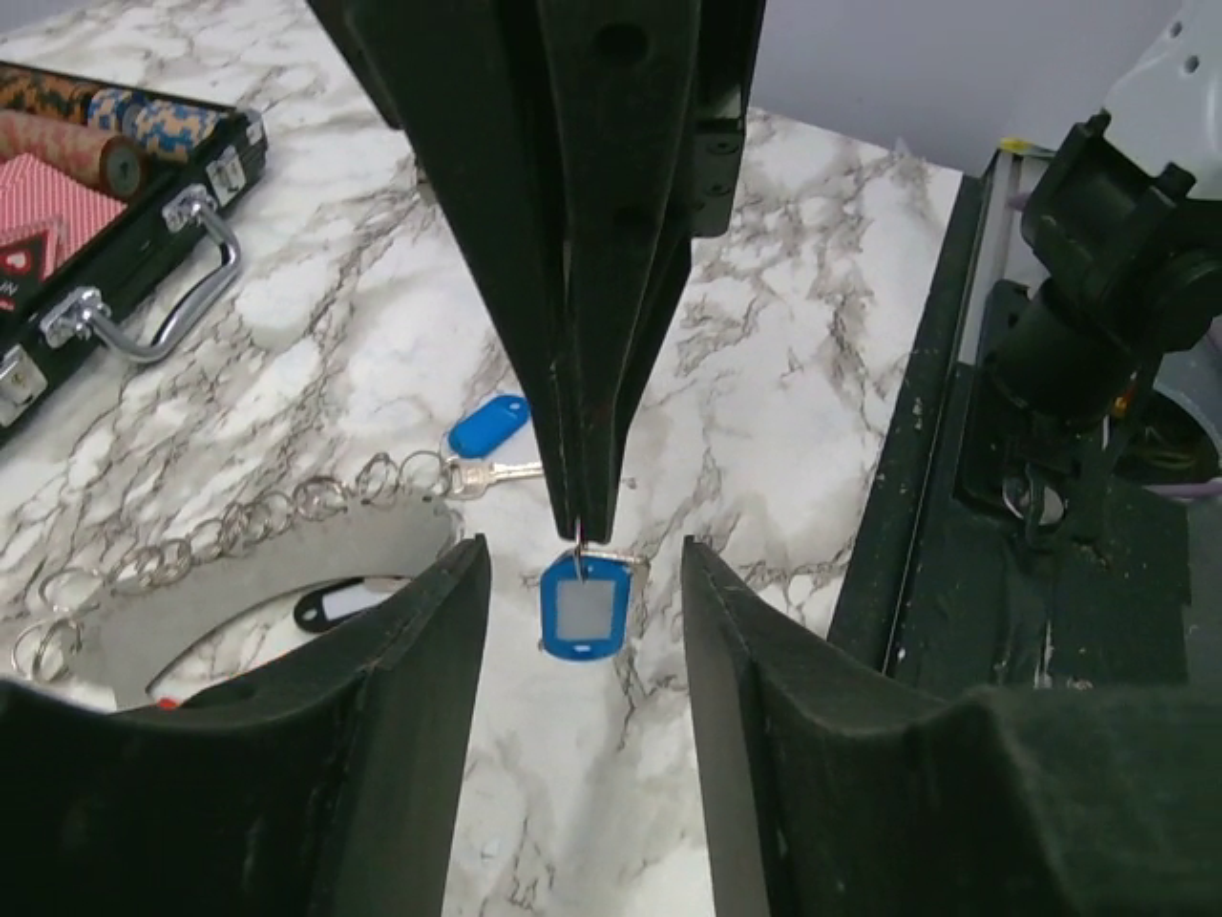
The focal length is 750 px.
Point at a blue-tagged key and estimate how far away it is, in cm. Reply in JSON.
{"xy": [482, 430], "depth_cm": 36.5}
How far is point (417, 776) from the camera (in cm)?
9.8
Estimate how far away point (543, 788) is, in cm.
26.9
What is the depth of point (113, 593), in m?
0.294
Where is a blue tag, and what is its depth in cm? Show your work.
Location: (583, 606)
Edge pixels: (541, 607), (627, 607)
Size in the image = 627 - 541 = 86 px
Physical size ~ 2.2 cm
Depth = focal length * physical size / size in the image = 750 * 2.2 / 86 = 19.2 cm
